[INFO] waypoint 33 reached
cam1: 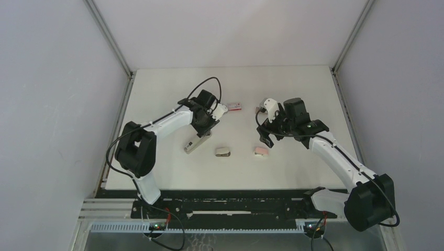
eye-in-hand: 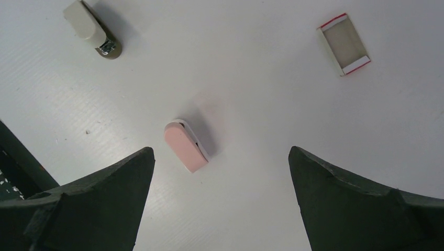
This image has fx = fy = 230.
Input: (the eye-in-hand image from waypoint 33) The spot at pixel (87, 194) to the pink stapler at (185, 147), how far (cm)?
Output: 16.6 cm
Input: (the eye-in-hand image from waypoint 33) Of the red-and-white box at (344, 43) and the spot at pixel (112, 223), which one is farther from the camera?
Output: the red-and-white box at (344, 43)
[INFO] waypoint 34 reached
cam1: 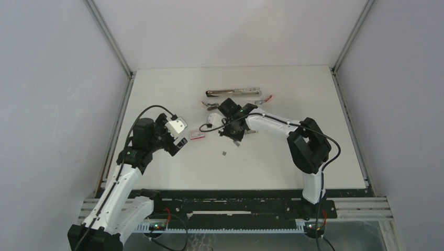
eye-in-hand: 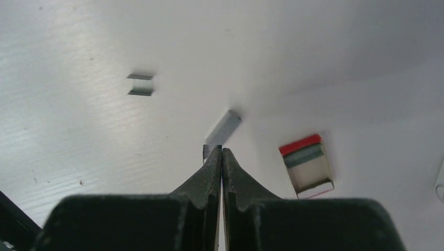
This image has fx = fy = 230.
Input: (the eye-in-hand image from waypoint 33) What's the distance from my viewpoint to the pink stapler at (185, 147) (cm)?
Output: 24.2 cm
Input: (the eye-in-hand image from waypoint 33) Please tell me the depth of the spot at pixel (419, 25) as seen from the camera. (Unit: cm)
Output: 28.2 cm
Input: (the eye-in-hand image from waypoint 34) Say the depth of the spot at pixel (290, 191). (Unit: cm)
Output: 23.5 cm
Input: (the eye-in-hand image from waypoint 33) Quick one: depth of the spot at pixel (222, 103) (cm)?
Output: 27.8 cm
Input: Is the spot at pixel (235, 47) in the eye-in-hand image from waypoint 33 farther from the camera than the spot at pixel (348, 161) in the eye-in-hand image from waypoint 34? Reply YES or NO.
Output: YES
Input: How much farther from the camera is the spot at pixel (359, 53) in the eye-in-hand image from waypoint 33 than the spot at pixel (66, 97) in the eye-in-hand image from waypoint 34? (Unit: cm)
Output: 11.5 cm
